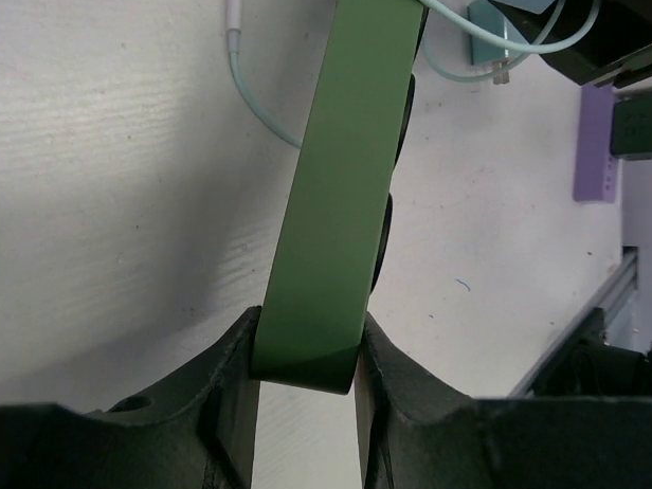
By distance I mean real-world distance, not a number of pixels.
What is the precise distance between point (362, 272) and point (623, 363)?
0.45 m

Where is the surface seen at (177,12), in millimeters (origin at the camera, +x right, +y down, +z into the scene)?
(-57, -89, 158)

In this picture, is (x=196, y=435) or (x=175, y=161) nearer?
(x=196, y=435)

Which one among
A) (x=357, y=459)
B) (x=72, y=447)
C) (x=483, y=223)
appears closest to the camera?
(x=72, y=447)

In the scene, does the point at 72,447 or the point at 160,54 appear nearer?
the point at 72,447

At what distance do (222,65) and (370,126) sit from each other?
0.08 metres

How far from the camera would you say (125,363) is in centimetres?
15.5

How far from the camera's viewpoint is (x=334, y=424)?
23.1 cm

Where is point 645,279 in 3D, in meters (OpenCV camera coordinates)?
(0.519, 0.058, 0.653)

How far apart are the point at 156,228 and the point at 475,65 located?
259 millimetres

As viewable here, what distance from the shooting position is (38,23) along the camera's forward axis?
0.429ft

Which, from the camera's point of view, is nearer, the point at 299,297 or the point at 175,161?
the point at 299,297

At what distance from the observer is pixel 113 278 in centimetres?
15.1

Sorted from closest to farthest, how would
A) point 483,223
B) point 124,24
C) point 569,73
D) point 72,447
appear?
point 72,447 < point 124,24 < point 569,73 < point 483,223

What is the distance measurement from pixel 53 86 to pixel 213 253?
80 millimetres

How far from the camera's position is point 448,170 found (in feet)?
0.94

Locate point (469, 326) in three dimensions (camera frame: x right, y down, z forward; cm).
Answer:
(11.3, 6.5, 32.3)

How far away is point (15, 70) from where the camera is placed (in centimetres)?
12.8

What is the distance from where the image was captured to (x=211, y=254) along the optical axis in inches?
6.89

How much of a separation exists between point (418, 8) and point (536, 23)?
8.6 centimetres

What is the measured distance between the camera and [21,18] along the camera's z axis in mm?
128

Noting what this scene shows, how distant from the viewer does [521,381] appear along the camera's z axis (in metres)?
0.40

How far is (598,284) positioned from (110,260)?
0.60 metres
